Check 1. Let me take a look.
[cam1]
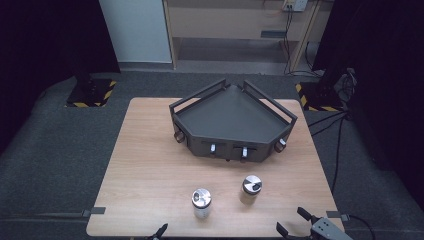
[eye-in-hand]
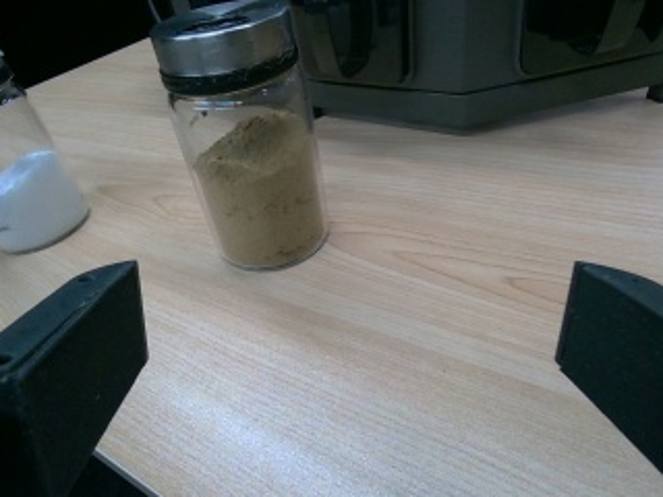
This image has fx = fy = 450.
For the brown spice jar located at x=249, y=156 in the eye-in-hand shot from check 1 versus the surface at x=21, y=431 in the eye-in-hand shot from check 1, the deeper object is the brown spice jar located at x=249, y=156 in the eye-in-hand shot from check 1.
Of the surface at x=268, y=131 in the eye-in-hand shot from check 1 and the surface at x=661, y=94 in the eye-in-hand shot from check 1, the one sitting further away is the surface at x=661, y=94 in the eye-in-hand shot from check 1.
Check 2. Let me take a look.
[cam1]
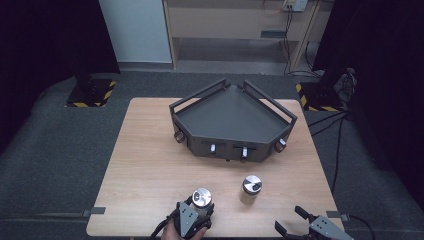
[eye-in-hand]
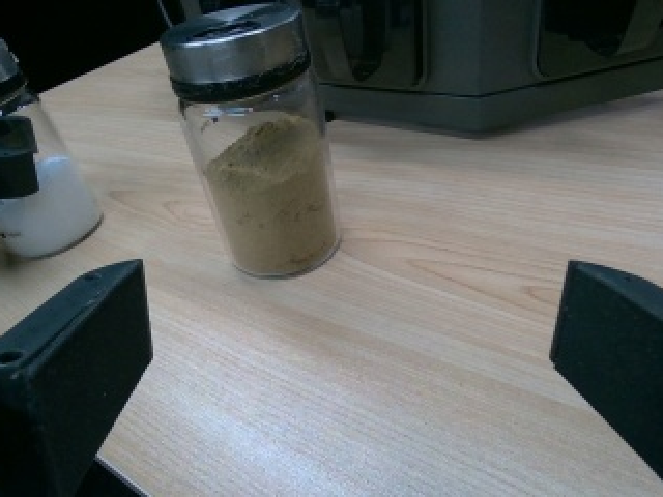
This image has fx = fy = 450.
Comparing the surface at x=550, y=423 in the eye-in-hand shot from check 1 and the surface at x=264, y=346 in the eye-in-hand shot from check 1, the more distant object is the surface at x=264, y=346 in the eye-in-hand shot from check 1.
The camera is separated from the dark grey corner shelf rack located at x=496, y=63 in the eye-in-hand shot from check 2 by 0.23 m.
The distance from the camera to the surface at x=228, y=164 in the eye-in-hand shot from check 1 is 0.17 m.
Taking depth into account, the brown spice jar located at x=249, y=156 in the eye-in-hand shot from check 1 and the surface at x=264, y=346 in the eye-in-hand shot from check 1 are 0.07 m apart.
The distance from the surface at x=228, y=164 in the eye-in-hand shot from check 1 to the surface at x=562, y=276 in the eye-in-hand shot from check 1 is 0.13 m.
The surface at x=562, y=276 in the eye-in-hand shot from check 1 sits 0.17 m from the camera.
